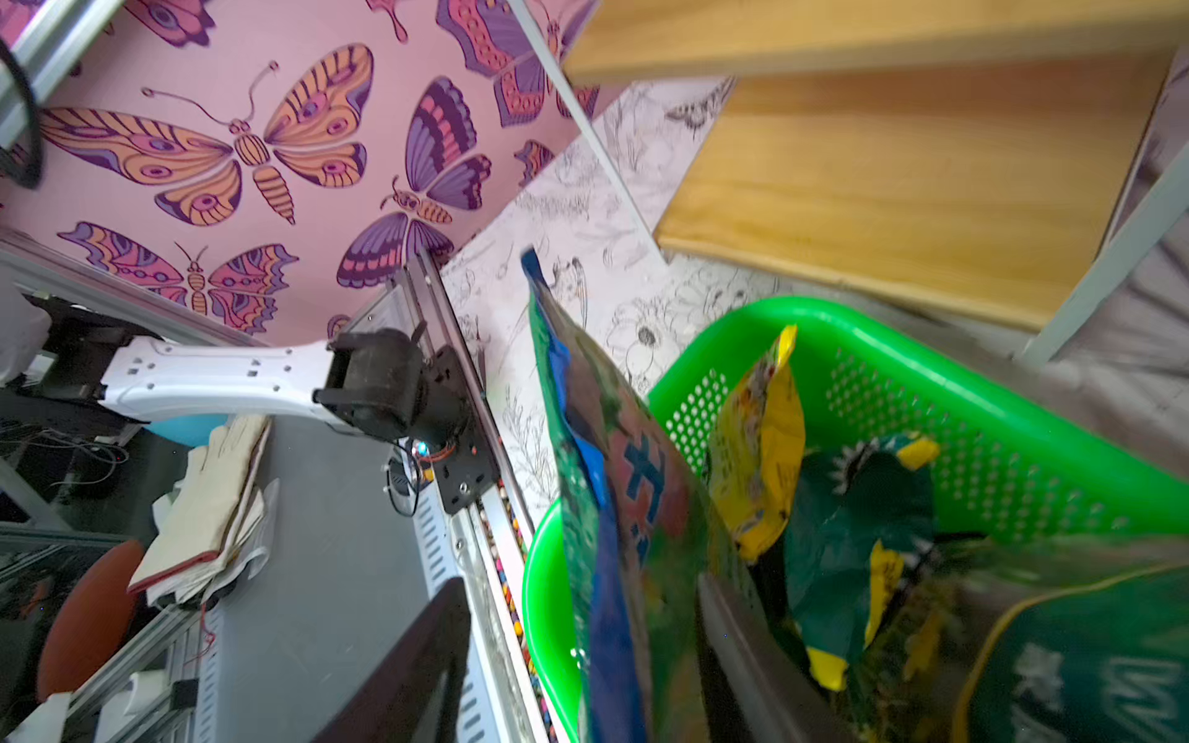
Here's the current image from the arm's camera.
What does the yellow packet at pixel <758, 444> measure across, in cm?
Around 5.2 cm, I'd say.
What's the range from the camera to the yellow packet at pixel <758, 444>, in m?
I'd say 0.205 m.
